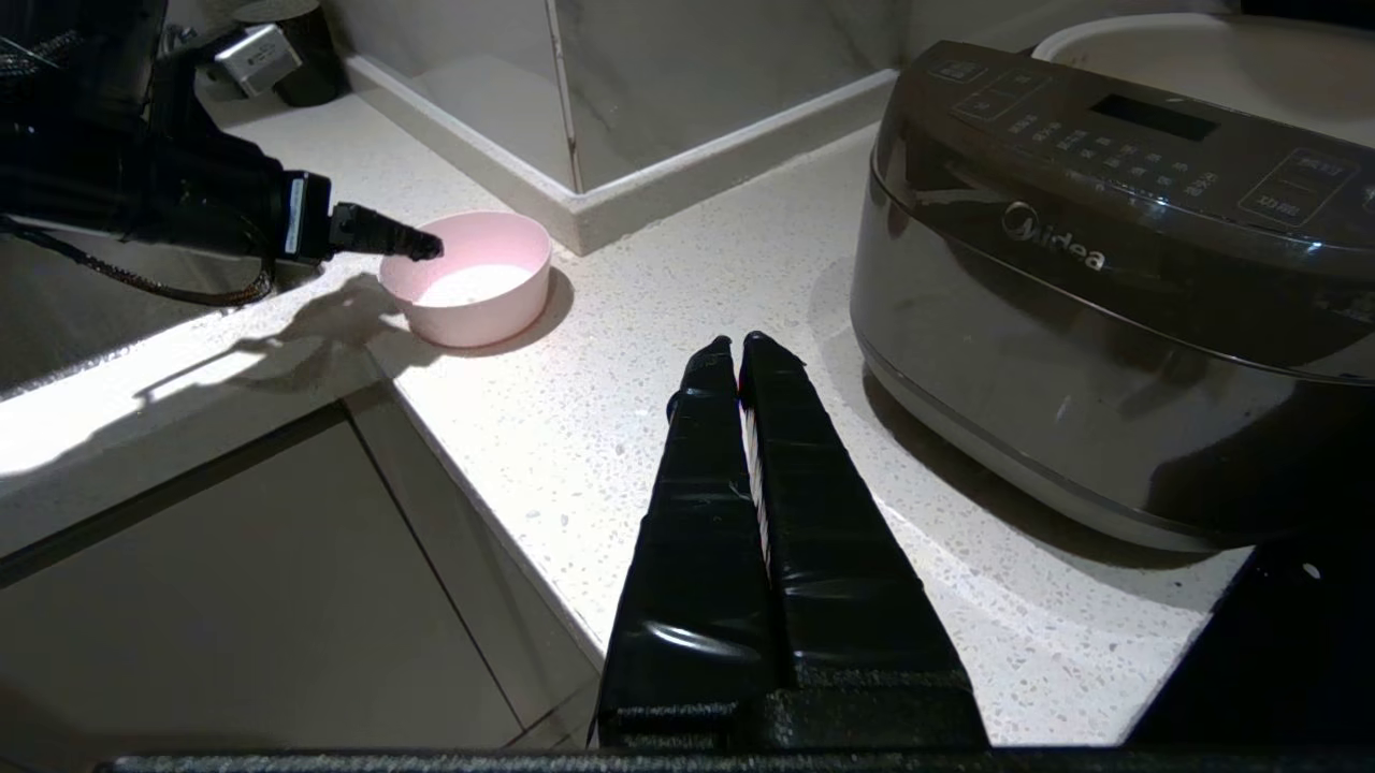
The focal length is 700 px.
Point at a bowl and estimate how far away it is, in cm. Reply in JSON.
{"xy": [503, 259], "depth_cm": 54.8}
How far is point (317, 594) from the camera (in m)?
0.603
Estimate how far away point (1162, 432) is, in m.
0.267
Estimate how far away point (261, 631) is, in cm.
58.5
